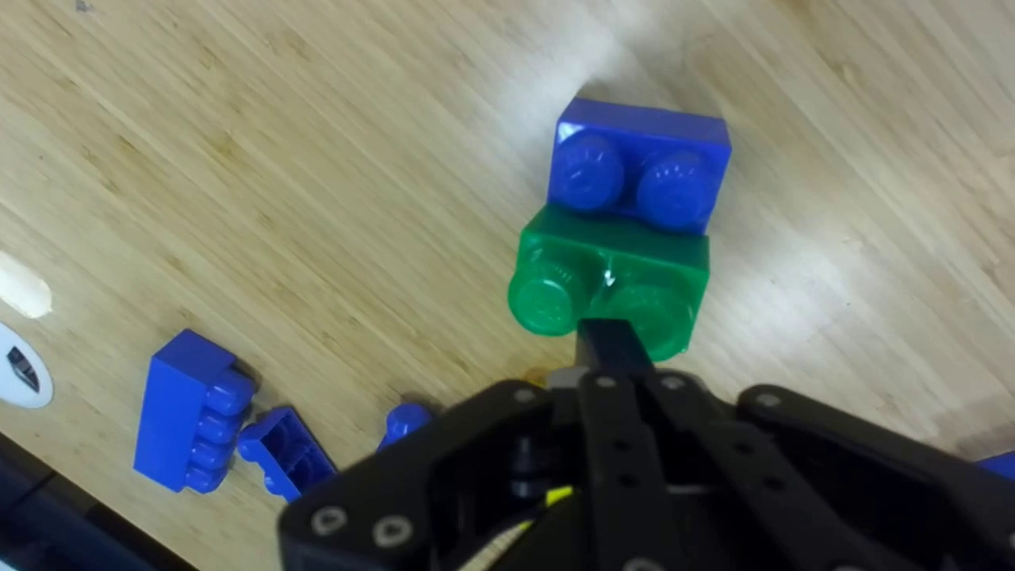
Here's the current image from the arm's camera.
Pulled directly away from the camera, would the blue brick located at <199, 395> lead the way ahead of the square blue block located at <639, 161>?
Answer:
Yes.
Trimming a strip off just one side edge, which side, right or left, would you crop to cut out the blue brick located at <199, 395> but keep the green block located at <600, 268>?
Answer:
Left.
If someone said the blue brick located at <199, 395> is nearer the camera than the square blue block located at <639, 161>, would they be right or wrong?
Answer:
Wrong.
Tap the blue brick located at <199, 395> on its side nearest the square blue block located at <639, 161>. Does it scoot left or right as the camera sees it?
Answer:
Left.
